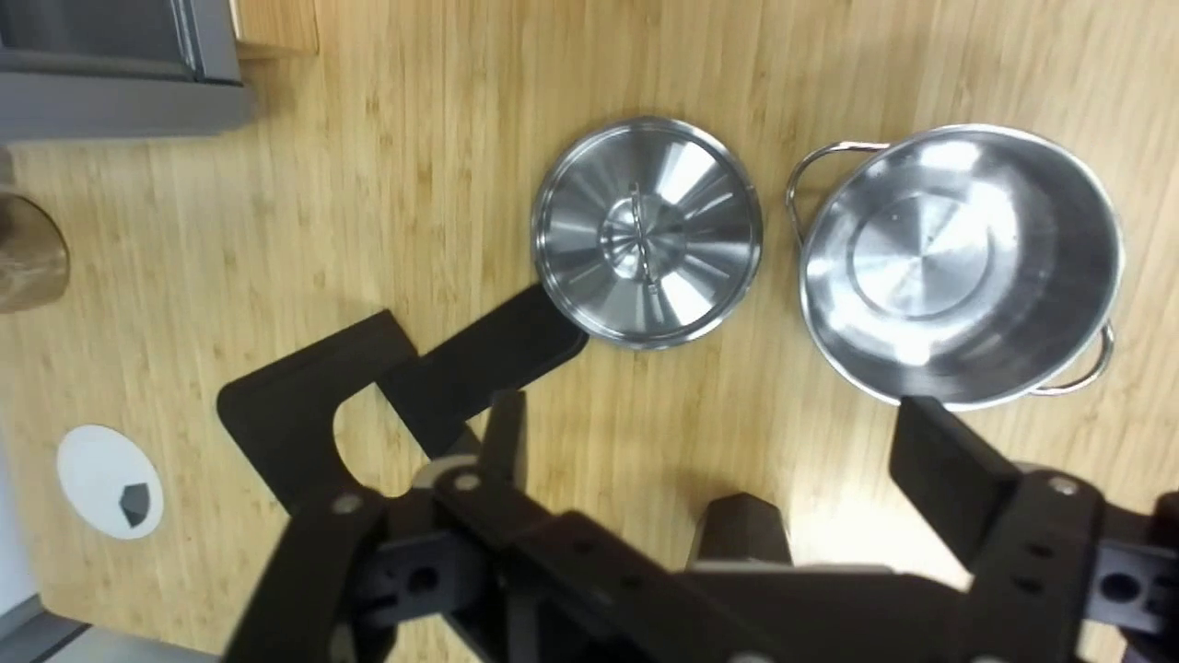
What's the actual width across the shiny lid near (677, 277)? Looks like 12.2 centimeters.
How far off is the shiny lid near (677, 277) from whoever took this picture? 36.0 centimeters from the camera.
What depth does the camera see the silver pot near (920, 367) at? 31.9 centimeters from the camera.
